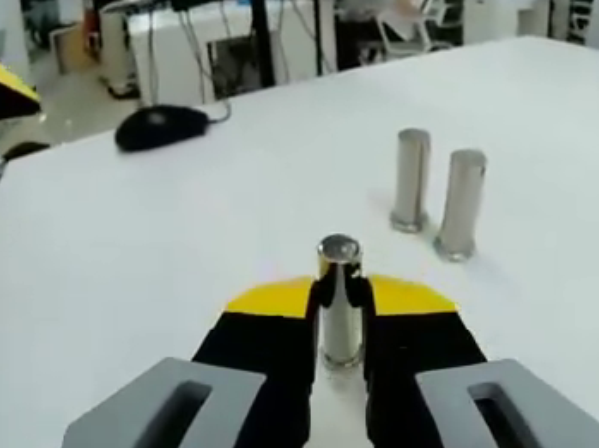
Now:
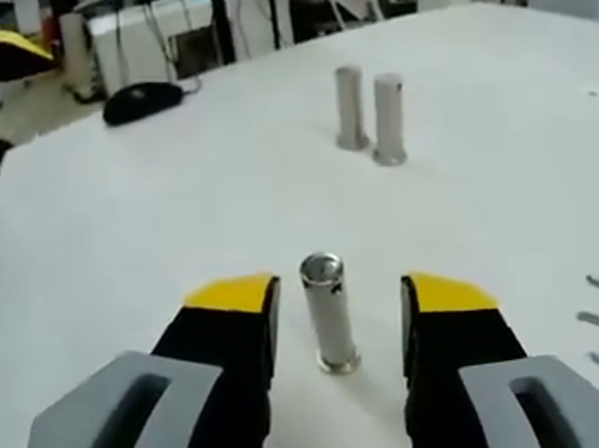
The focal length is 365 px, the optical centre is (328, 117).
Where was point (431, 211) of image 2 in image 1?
[499, 331]
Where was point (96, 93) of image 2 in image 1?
[132, 90]
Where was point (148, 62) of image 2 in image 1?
[179, 72]
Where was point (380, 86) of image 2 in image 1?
[456, 165]
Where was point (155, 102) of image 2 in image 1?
[176, 129]
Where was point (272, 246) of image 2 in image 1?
hidden
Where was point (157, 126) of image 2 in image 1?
[176, 157]
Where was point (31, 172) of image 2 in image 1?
[31, 193]
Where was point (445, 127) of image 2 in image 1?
[515, 204]
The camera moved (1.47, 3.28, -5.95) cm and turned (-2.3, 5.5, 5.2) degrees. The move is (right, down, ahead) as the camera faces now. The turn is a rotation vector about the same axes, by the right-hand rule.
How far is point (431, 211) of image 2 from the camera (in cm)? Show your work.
Match in image 1: (499, 331)
Lens distortion: too large to triangulate
Depth ≈ 21.1 cm
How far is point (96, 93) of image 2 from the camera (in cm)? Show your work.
Match in image 1: (132, 90)
Lens distortion: too large to triangulate
Depth ≈ 306.2 cm
